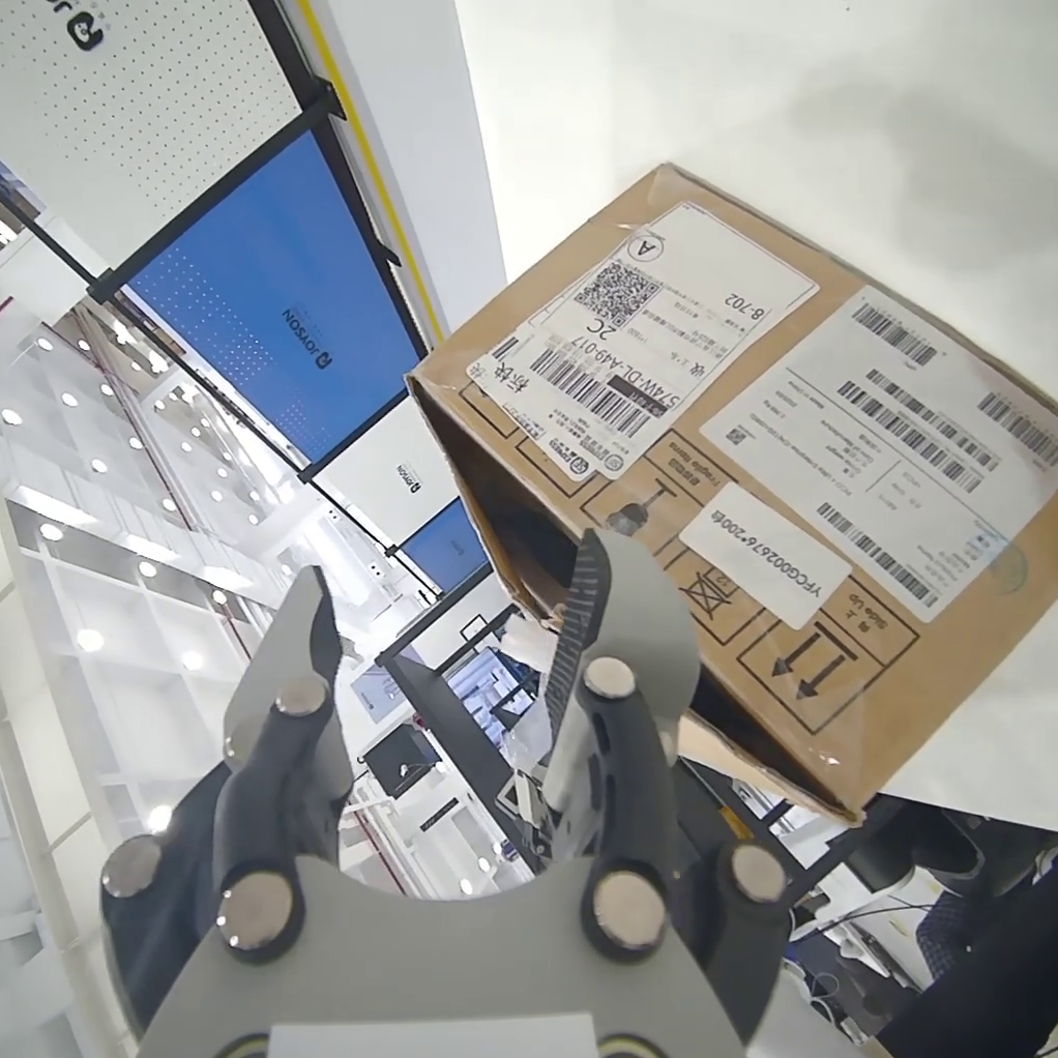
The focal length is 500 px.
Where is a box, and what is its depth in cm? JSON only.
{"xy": [860, 506], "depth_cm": 16.6}
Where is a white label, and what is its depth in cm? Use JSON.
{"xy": [907, 449], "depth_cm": 16.7}
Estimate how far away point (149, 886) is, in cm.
6.5
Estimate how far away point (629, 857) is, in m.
0.062
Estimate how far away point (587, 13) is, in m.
0.205
